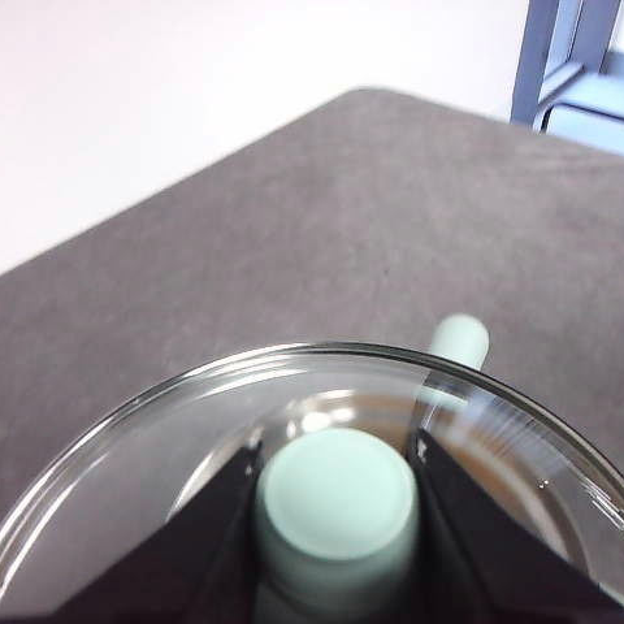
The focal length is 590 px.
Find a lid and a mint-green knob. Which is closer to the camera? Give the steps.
Lid: pixel (147, 458), depth: about 15.5 cm
Mint-green knob: pixel (337, 516), depth: about 9.2 cm
Comparison: 9.2 < 15.5
Closer to the camera: mint-green knob
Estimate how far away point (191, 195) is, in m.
0.666
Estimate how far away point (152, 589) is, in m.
0.082
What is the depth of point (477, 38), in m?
1.146
